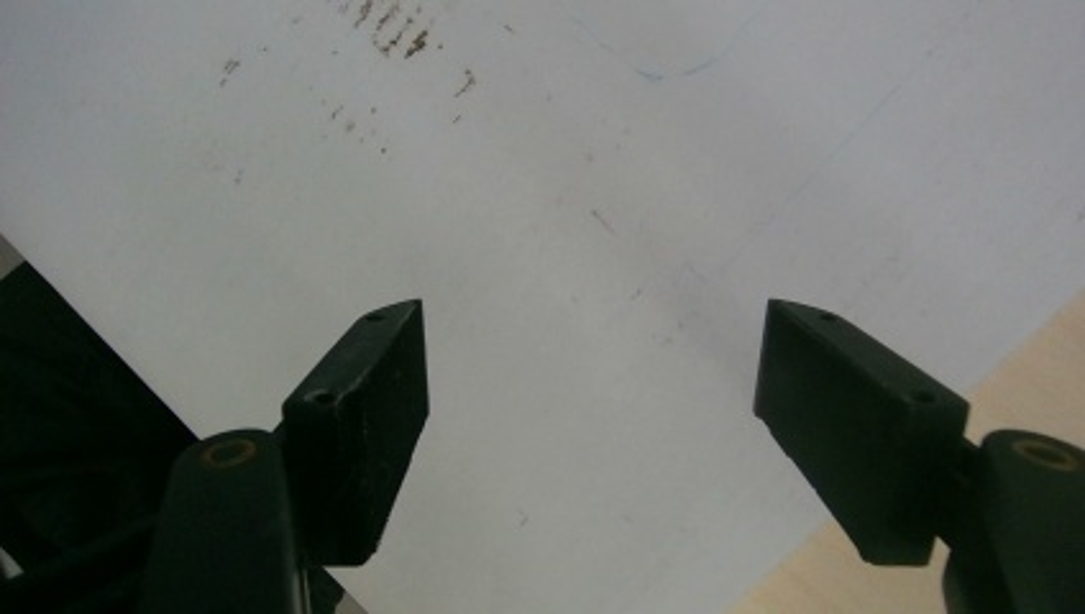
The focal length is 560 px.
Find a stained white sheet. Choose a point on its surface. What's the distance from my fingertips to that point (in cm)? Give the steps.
Where the fingertips would meet: pixel (585, 339), depth ≈ 11.2 cm
Stained white sheet: pixel (615, 165), depth ≈ 27.3 cm
Ahead = object depth − fingertip depth = 27.3 − 11.2 = 16.1 cm
Right of the fingertips ≈ 2.7 cm
Down from the fingertips ≈ -7.6 cm
Straight-line distance = √(ahead² + right² + down²) = √(16.1² + 2.7² + (-7.6)²) = 18.0 cm
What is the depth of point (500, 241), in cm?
28.1
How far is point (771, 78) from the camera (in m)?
0.263
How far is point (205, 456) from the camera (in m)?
0.065
